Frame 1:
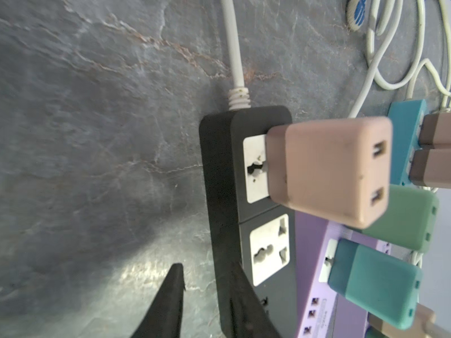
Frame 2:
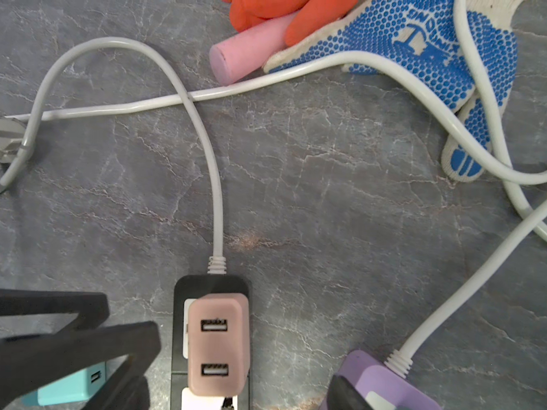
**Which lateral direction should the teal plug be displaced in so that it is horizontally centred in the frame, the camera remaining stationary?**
right

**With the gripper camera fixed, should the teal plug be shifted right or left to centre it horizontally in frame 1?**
left

